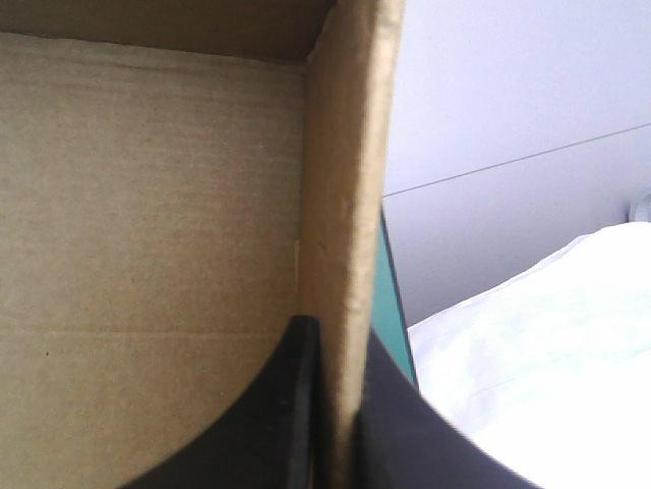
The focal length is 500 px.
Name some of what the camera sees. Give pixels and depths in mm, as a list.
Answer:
- tray (154,182): 176 mm

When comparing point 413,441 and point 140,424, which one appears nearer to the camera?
point 413,441

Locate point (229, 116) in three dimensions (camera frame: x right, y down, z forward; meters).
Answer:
(-0.033, -0.036, 0.175)

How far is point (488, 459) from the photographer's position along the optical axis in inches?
2.63

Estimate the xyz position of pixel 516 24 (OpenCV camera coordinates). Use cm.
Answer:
(17.2, -17.6, 45.6)

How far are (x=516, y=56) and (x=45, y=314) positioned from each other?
42.8cm

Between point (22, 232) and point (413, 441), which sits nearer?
point (413, 441)

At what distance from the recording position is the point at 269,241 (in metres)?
0.181

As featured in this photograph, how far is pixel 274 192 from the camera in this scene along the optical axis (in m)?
0.179

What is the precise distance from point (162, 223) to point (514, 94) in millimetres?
378

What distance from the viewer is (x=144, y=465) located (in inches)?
7.13

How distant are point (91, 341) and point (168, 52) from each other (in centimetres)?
10.5

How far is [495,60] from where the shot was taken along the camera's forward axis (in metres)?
0.451

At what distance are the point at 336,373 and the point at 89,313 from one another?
0.125 m

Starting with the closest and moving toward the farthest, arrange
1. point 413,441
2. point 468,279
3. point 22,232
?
point 413,441
point 22,232
point 468,279

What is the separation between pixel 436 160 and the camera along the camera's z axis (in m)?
0.439

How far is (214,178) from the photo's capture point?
17.7 centimetres

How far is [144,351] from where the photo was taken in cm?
18.1
